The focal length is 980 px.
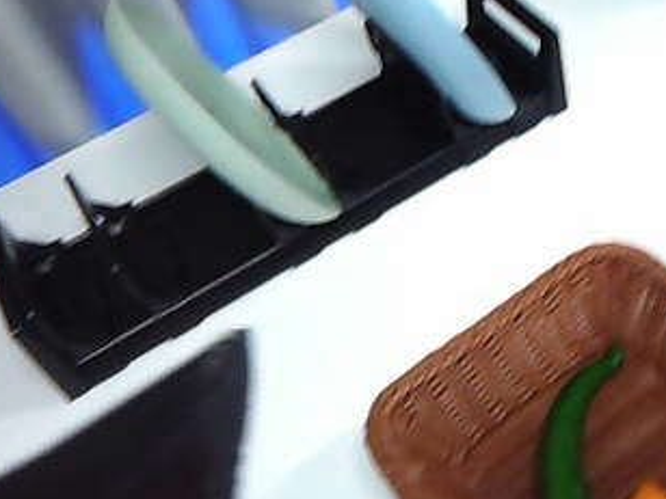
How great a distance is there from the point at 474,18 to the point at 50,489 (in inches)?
28.94

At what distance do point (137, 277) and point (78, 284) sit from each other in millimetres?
42

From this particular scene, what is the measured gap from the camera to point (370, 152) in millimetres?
732

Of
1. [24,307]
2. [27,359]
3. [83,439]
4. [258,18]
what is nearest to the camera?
[83,439]

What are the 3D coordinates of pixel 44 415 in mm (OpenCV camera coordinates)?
(-184, 106, 684)

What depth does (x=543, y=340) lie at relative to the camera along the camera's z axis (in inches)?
22.69

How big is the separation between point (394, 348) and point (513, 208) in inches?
5.35

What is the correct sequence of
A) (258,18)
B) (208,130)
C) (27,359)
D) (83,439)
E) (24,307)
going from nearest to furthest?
1. (83,439)
2. (208,130)
3. (24,307)
4. (27,359)
5. (258,18)

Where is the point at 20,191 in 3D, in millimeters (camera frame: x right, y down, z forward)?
(-247, -49, 831)

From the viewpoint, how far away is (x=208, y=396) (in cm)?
11.4

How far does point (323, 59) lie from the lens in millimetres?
844

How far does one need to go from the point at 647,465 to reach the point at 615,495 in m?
0.03

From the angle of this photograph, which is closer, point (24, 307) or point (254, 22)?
point (24, 307)

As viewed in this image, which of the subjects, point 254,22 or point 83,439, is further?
point 254,22

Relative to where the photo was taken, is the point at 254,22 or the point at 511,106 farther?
the point at 254,22

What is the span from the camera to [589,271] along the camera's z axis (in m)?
0.57

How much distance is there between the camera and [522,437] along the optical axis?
0.57 m

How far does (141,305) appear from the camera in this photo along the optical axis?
2.275ft

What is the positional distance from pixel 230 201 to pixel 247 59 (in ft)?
0.64

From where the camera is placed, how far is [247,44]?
3.002ft

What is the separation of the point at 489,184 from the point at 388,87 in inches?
4.91

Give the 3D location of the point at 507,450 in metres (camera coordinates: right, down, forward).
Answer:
(0.099, 0.115, 0.565)

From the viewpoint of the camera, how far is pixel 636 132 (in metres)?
0.70
